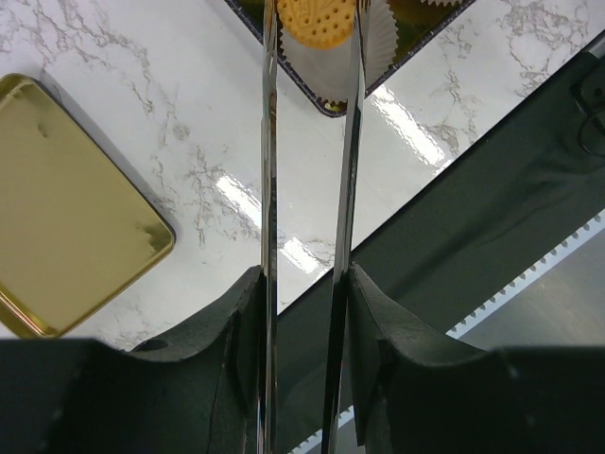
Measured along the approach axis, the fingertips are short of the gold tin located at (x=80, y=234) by 11.6 centimetres.
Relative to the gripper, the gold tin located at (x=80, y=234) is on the left.
